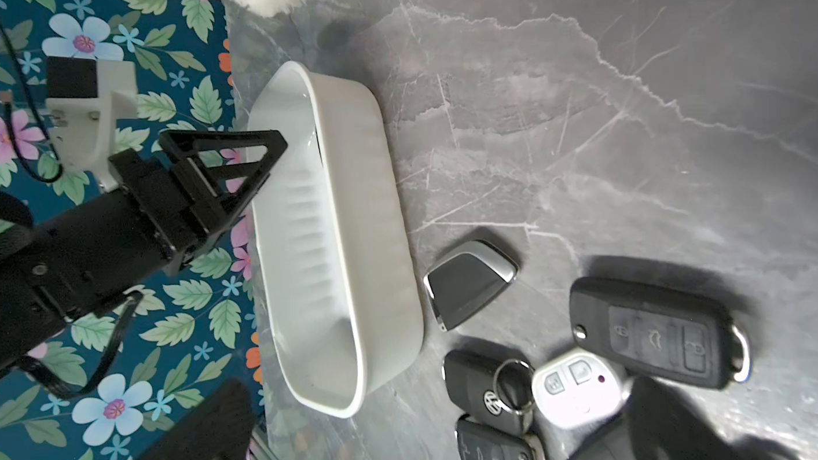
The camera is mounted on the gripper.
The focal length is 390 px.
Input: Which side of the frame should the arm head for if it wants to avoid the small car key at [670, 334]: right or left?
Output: left
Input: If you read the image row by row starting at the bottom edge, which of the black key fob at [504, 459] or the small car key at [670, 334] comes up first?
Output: the black key fob
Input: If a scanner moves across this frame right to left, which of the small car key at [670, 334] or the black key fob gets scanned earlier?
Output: the small car key
